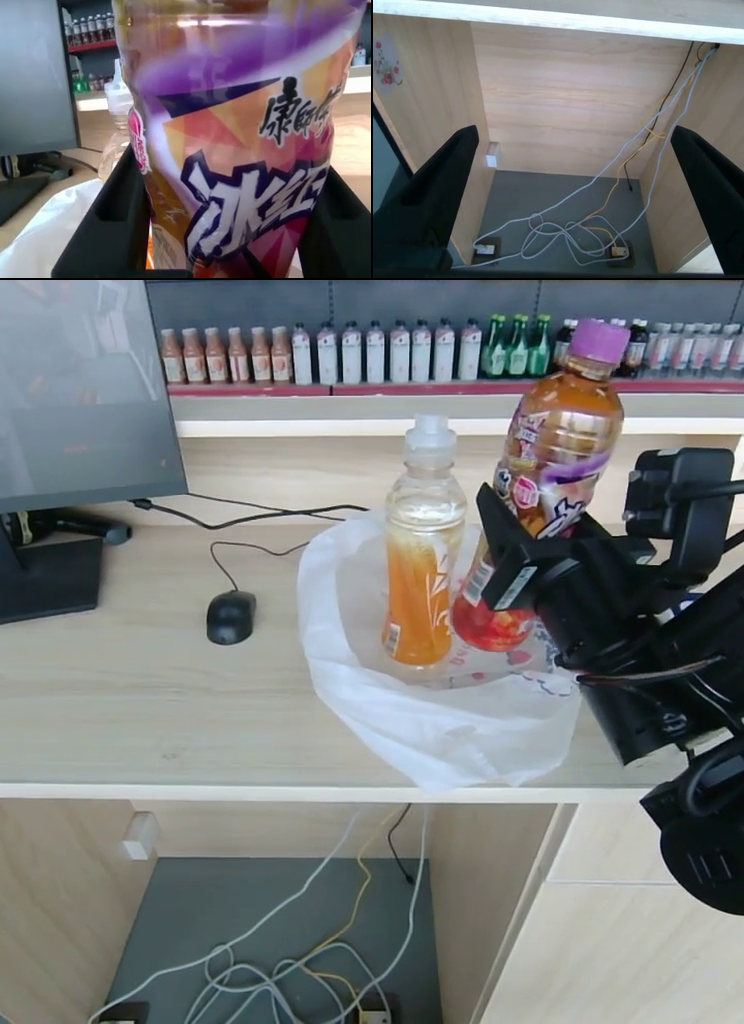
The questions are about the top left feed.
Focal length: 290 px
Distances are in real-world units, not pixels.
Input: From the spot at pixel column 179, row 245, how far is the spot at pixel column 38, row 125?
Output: 0.509 m.
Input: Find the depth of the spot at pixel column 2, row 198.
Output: 0.606 m.
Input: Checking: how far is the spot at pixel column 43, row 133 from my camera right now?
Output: 0.523 m.
